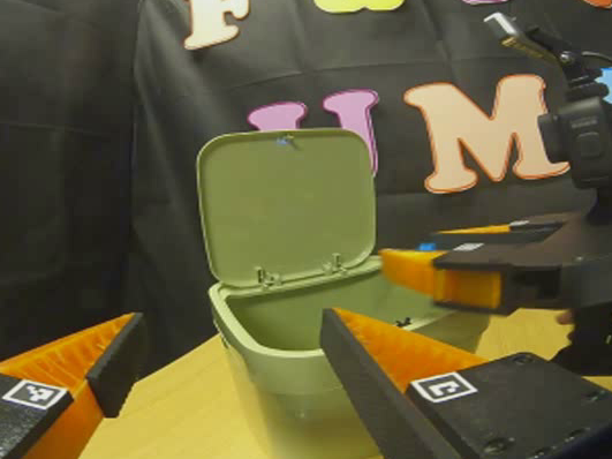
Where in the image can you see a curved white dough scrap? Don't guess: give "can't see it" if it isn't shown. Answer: can't see it
How far into the scene is the surface at (x=151, y=134), counting from the camera? Answer: roughly 89.9 centimetres
Quick one: depth of the surface at (x=360, y=396)? Answer: roughly 10.9 centimetres
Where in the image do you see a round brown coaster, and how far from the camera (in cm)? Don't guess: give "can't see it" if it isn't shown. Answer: can't see it
Locate a light wooden table and estimate the distance from the camera (cm). Don't guess: give "can't see it" if it isn't shown. Answer: (x=184, y=435), 39.7 centimetres
